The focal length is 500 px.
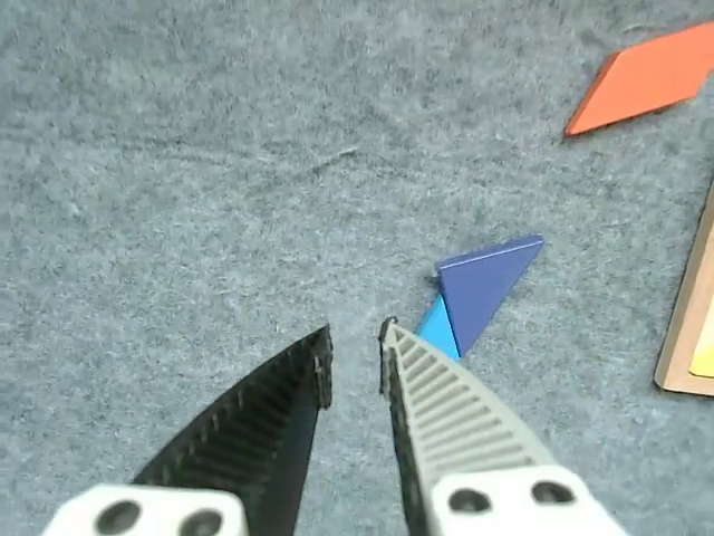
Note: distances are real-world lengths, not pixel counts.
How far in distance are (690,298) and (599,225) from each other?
0.051m

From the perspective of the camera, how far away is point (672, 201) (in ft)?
0.711

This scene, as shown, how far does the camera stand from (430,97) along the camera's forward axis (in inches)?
8.13

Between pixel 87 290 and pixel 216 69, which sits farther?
pixel 87 290

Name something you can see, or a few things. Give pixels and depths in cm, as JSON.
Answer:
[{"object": "tray", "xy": [678, 346], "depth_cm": 22.8}, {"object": "orange parallelogram", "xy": [647, 76], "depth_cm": 19.6}, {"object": "purple triangle", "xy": [481, 283], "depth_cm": 22.1}, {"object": "blue triangle", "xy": [438, 329], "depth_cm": 23.0}]

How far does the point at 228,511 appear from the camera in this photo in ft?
0.233

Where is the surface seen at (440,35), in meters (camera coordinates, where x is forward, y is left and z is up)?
(0.199, -0.033, 0.092)

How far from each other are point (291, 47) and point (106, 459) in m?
0.226

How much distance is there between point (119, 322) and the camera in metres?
0.243

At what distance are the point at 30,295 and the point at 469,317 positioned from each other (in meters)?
0.206

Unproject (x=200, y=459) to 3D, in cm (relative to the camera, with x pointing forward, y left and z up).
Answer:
(8.5, 2.6, -3.2)

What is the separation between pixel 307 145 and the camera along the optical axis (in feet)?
0.704

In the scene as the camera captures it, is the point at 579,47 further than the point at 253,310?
No

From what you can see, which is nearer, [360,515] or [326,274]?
[326,274]

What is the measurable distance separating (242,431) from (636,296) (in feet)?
0.664

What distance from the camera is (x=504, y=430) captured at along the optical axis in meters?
0.089

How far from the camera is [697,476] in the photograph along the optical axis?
0.256 metres

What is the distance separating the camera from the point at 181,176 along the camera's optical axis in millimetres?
221
